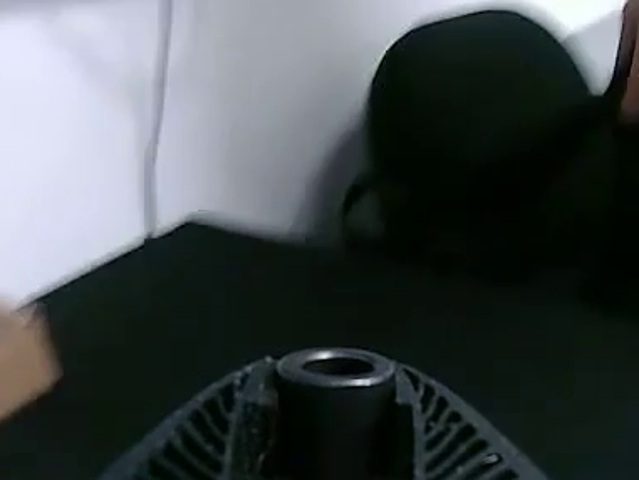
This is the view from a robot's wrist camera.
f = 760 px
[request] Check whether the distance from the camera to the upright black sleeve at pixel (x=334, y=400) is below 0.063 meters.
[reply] no
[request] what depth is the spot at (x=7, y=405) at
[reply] about 0.469 meters
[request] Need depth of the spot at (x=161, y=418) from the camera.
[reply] about 0.456 meters
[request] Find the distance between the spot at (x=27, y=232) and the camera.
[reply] about 0.599 meters
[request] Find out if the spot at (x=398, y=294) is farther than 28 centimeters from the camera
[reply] yes
